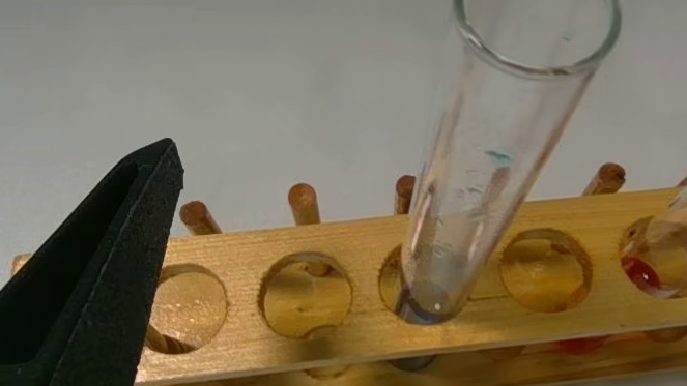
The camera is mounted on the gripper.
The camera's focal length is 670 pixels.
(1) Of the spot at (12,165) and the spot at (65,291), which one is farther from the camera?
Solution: That would be the spot at (12,165).
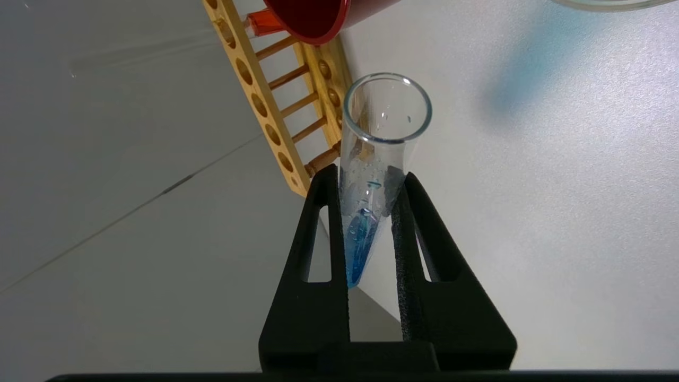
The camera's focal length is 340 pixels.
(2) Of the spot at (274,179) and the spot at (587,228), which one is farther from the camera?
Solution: That would be the spot at (274,179).
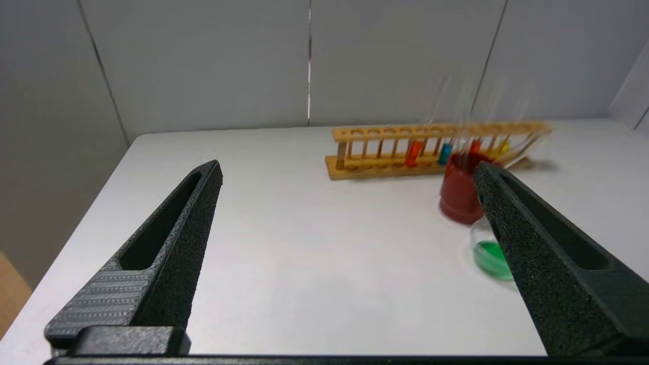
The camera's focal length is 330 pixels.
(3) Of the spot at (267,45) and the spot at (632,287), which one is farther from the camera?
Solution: That would be the spot at (267,45).
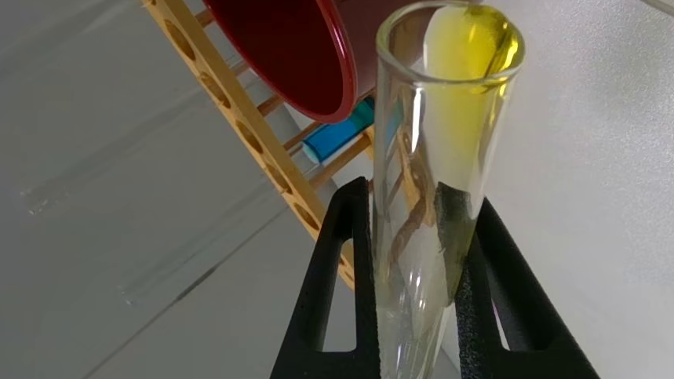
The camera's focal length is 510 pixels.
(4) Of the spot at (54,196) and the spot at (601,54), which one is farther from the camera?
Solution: That would be the spot at (54,196).
